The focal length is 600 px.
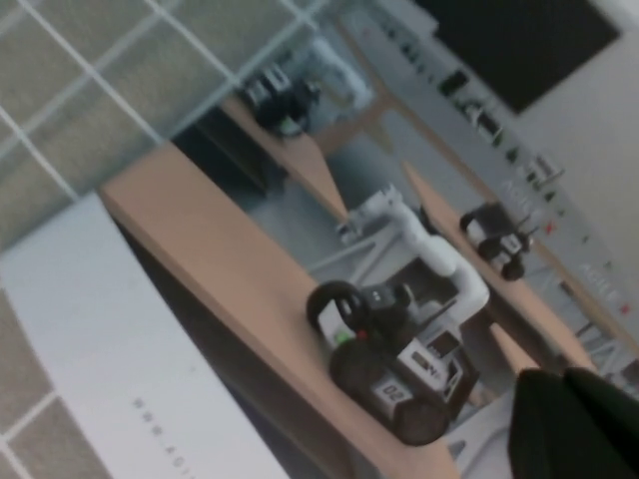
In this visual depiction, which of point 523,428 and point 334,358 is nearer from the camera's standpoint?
point 523,428

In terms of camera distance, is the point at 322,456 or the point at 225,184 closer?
the point at 322,456

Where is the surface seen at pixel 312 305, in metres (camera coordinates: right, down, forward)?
(-0.002, 0.018, 0.206)

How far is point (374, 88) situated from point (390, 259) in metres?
0.065

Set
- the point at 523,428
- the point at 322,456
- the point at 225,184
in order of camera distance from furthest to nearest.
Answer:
1. the point at 225,184
2. the point at 322,456
3. the point at 523,428

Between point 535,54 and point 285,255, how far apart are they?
11.6 cm

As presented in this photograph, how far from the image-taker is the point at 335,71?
0.749 ft

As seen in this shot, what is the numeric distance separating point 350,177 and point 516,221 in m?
0.059

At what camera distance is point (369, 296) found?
0.673ft

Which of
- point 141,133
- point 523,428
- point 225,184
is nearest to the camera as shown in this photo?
point 523,428

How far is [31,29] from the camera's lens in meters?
0.266

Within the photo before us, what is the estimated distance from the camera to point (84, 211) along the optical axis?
0.227 m

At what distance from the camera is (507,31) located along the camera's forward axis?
0.732 feet

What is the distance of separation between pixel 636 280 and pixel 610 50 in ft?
0.272

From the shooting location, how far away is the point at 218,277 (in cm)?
21.0

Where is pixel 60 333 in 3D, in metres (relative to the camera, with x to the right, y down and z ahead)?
(-0.089, 0.028, 0.212)

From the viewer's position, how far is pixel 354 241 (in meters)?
0.209

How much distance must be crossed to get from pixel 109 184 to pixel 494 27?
0.154 meters

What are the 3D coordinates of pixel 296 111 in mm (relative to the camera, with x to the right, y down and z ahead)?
(-8, -53, 225)

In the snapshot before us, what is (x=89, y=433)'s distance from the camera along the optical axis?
203mm

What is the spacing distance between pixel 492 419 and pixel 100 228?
15.2 centimetres

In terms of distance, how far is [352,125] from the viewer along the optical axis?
220 millimetres
